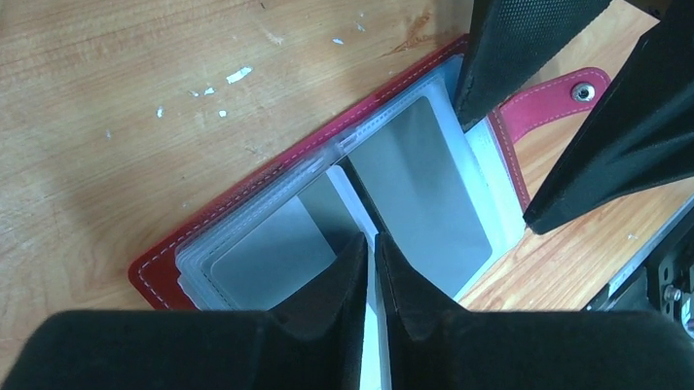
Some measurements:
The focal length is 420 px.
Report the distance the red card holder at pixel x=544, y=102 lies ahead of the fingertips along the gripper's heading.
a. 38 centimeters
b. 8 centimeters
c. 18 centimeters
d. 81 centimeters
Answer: b.
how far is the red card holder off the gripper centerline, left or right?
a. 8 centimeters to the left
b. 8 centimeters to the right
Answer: b.
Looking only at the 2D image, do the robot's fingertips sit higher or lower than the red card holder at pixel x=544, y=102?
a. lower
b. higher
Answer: a.
